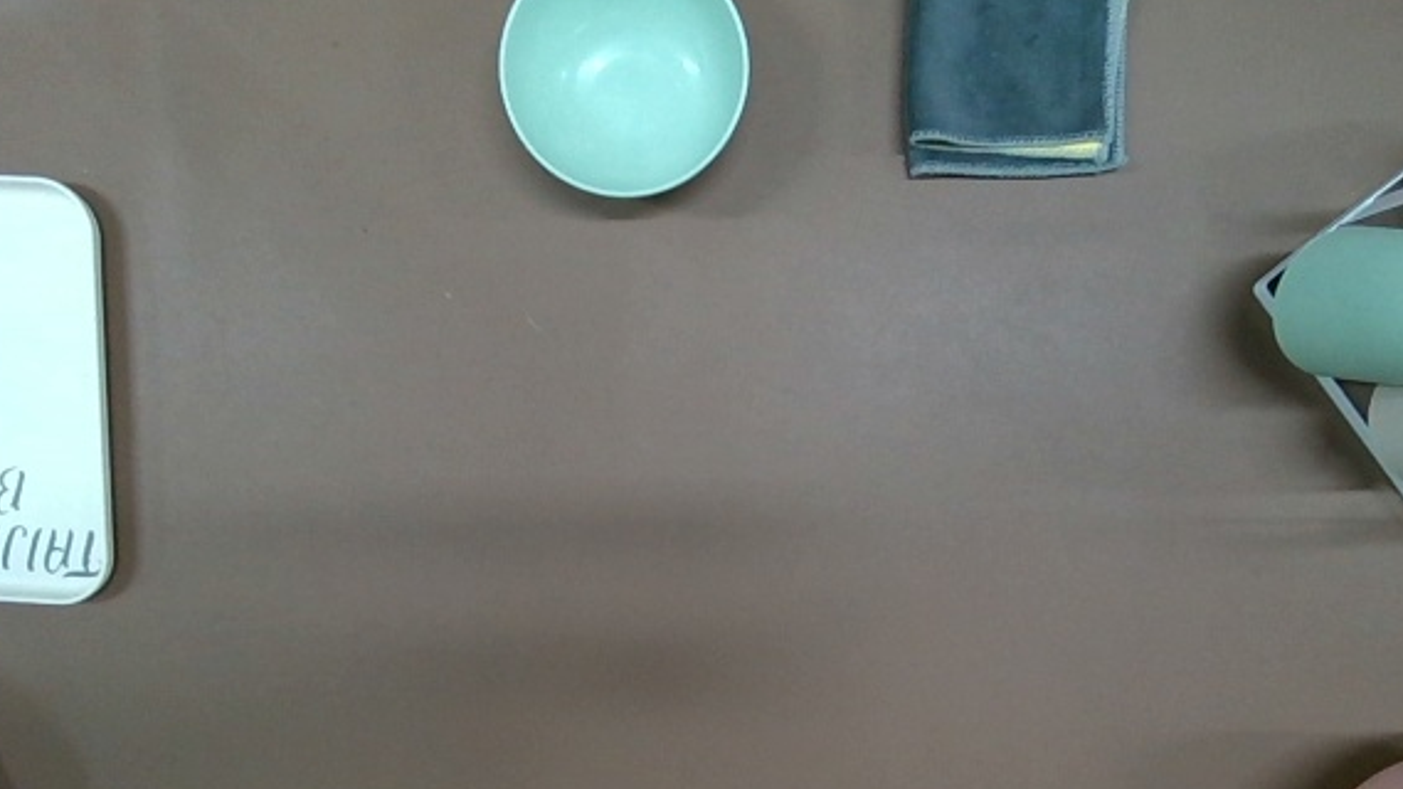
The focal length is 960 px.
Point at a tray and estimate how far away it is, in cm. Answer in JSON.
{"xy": [38, 445], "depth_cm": 60.6}
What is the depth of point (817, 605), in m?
0.596
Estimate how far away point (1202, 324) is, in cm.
56.2
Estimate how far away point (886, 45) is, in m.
0.551
